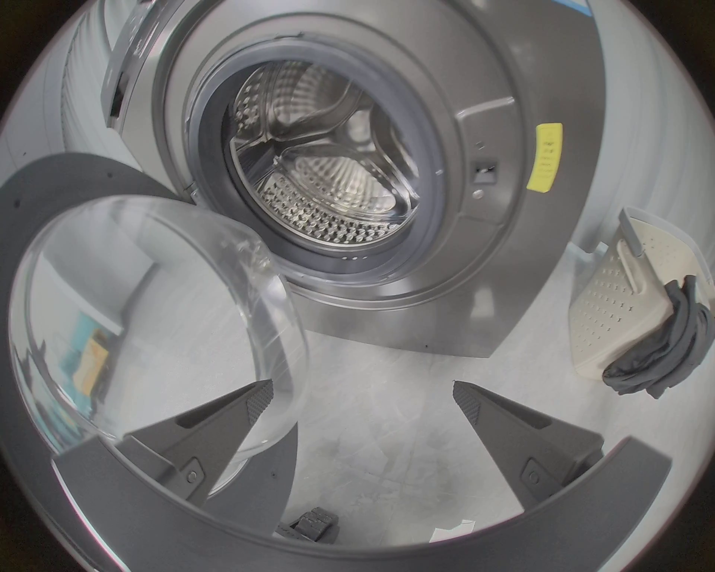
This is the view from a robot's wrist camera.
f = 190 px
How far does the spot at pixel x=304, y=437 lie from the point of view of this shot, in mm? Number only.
447

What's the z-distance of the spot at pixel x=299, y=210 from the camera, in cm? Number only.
50.5

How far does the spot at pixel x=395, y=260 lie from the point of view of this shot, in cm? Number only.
23.4

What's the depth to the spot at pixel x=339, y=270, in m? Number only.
0.320

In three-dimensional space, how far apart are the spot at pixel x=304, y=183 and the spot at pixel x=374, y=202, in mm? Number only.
209

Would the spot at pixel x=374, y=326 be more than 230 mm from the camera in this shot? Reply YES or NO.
YES.

